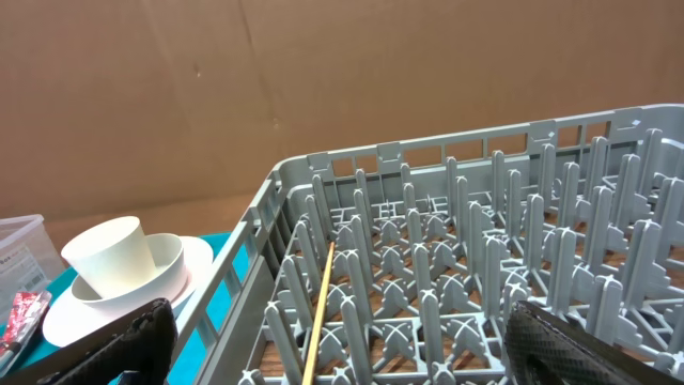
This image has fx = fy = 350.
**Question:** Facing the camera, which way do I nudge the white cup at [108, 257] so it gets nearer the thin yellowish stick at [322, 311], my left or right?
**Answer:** left

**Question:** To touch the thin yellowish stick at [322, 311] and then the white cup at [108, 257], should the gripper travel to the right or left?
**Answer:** left

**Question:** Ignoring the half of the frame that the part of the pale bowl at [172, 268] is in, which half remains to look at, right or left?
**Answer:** right

